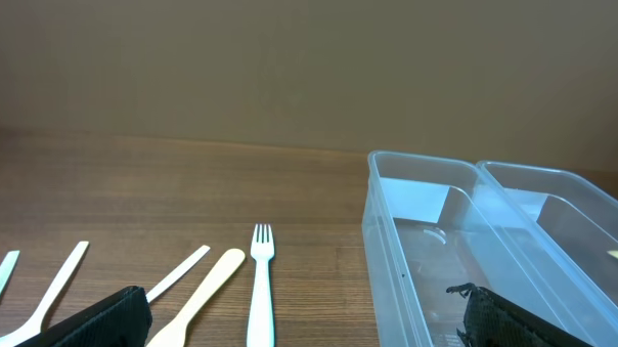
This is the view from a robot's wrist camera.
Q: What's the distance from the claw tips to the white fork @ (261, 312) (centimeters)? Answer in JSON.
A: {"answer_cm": 21.6}
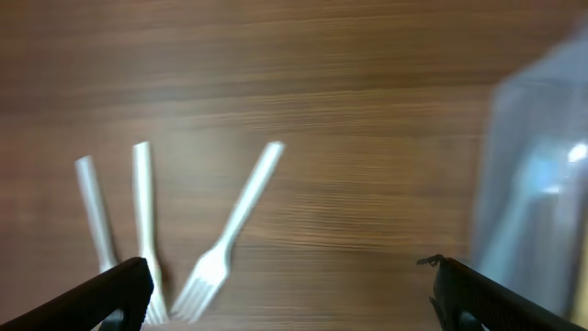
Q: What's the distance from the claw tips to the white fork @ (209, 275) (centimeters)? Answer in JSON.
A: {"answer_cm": 20.3}
